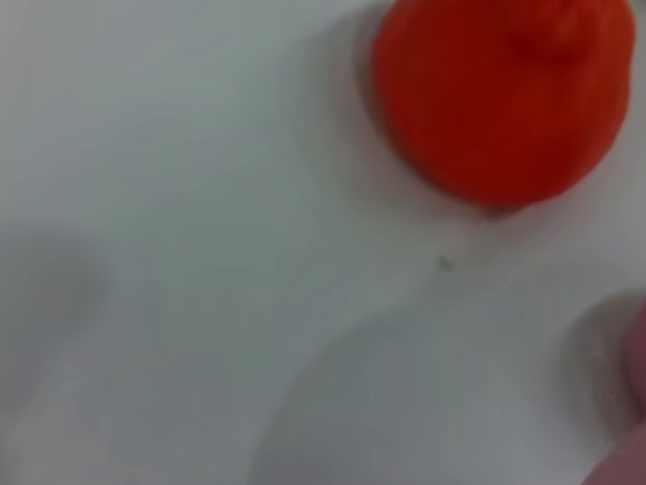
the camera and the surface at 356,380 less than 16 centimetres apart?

nope

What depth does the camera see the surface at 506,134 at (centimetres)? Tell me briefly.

From where the picture was taken, the surface at 506,134 is about 29.2 centimetres away.

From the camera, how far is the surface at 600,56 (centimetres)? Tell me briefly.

Measured from the camera, the surface at 600,56 is 28.9 centimetres away.

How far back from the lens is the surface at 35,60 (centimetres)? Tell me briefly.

The surface at 35,60 sits 28.6 centimetres from the camera.

